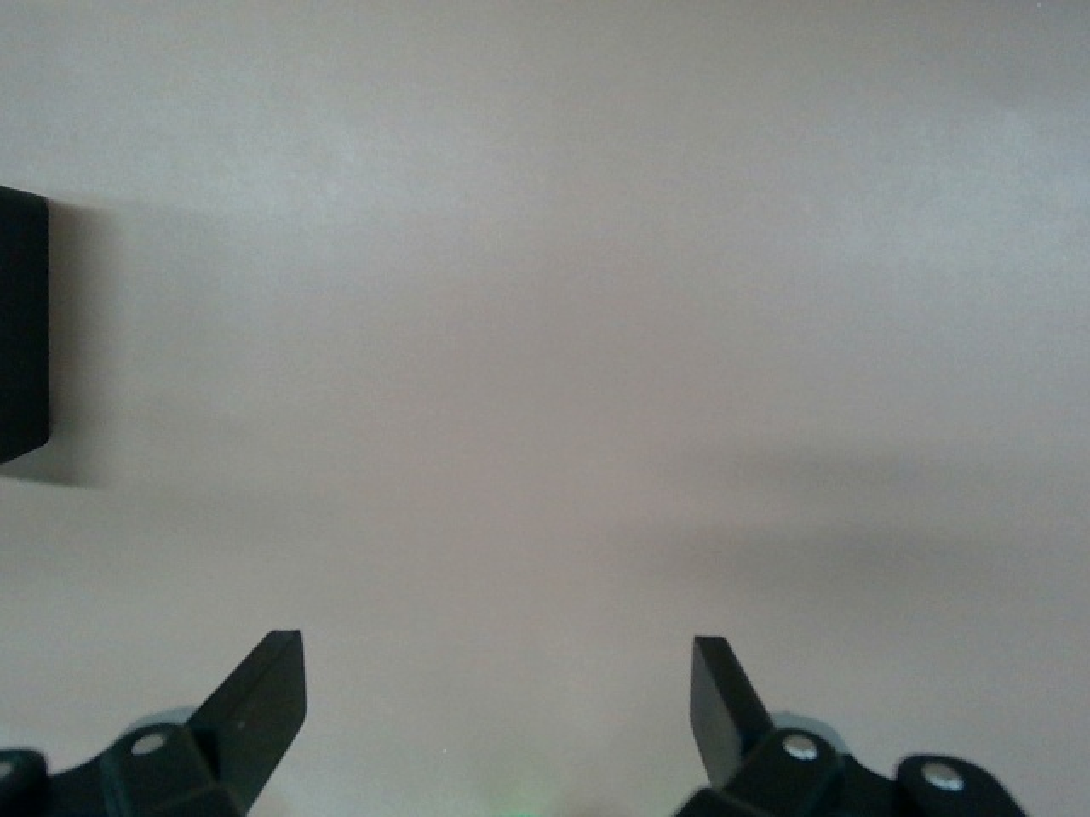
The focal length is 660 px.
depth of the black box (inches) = 21.4
